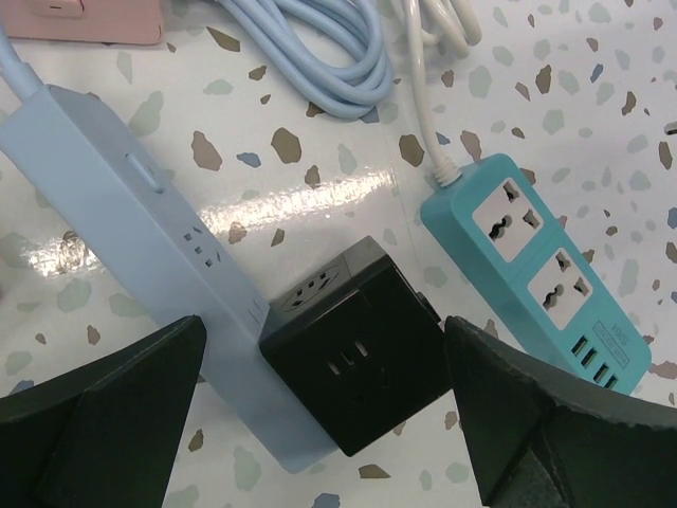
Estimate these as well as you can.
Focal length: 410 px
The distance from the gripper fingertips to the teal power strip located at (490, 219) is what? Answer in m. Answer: The teal power strip located at (490, 219) is 0.114 meters away.
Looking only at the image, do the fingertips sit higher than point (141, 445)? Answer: Yes.
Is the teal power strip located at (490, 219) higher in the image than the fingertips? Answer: Yes.
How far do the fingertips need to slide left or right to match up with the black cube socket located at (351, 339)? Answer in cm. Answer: My estimate is 1.0 centimeters right.
